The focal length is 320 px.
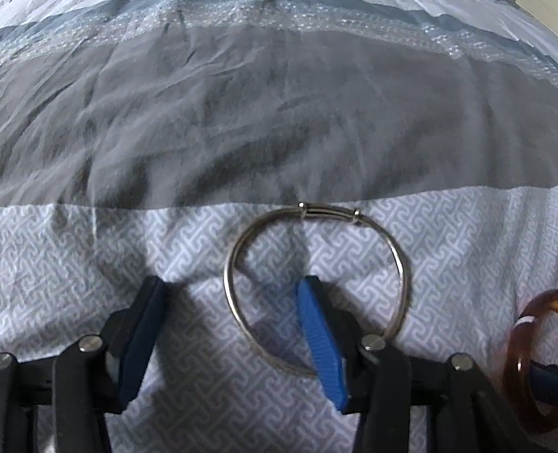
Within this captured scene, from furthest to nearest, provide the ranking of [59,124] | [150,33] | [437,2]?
[437,2], [150,33], [59,124]

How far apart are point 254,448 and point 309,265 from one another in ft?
0.210

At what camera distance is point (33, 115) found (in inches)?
5.28

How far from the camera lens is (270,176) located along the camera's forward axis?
12.7 cm

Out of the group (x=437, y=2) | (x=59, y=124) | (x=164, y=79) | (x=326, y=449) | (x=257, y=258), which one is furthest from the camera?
(x=437, y=2)

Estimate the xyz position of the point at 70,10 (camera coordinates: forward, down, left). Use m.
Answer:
(0.223, -0.231, 0.215)

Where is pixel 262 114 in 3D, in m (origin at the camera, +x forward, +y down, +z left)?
(0.145, -0.053, 0.007)

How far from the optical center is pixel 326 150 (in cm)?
13.8

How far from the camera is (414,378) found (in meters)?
0.072

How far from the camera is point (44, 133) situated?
0.128 meters

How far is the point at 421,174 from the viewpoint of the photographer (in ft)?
0.454

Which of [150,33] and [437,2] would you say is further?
[437,2]

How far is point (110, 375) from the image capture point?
6.3 centimetres

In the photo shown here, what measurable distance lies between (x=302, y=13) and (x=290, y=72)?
0.351 ft

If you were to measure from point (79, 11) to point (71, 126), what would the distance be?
0.694 feet

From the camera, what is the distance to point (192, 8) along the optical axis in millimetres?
211

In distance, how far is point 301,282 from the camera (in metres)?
0.105

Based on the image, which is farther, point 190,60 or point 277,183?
point 190,60

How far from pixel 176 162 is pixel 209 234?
0.124ft

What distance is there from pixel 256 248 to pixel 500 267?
11.1 centimetres

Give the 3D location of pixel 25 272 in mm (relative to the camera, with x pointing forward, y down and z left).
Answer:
(91, 20, 95)

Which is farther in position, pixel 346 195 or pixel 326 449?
pixel 346 195
